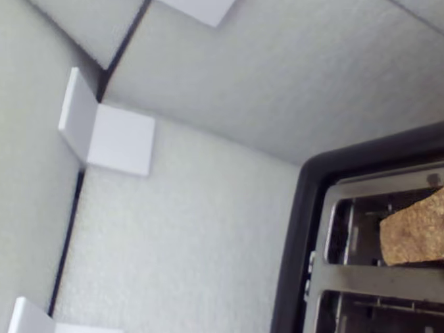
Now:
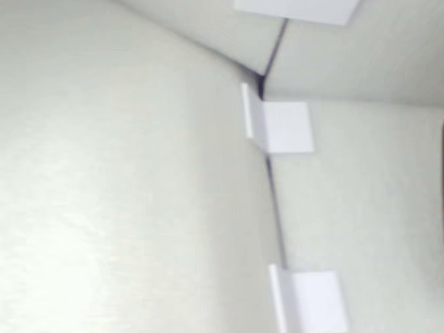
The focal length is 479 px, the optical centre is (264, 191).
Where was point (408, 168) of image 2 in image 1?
[255, 225]
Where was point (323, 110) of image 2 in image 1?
[172, 134]
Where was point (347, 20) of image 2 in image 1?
[218, 19]
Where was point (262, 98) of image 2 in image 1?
[99, 98]
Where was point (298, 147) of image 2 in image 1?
[128, 166]
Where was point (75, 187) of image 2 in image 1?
out of view
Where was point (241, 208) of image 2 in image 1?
[12, 205]
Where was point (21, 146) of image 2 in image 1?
out of view
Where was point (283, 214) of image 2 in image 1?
[82, 241]
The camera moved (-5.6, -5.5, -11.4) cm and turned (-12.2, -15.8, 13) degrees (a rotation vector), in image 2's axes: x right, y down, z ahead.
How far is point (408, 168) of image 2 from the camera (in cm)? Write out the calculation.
Match in image 1: (255, 225)
Lens distortion: small
With the camera's turn undone = (255, 225) rotated by (12.2, 15.8, -13) degrees = (386, 108)
Disparity in y = 108 − 168 = -60 px
Pixels from centre = 108 − 191 = -83 px
Depth = (focal length × move down − pixels from centre × move ahead) / disparity = (479 × (-5.5) − (-83) × (-11.4)) / (-60) = (-2634.5 − 946.2) / (-60) = -3580.7 / (-60) = 59.7 cm
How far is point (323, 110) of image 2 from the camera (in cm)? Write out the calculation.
Match in image 1: (172, 134)
Lens distortion: small
With the camera's turn undone = (172, 134) rotated by (12.2, 15.8, -13) degrees = (281, 37)
Disparity in y = 37 − 110 = -73 px
Pixels from centre = 37 − 191 = -154 px
Depth = (focal length × move down − pixels from centre × move ahead) / disparity = (479 × (-5.5) − (-154) × (-11.4)) / (-73) = (-2634.5 − 1755.6) / (-73) = -4390.1 / (-73) = 60.1 cm
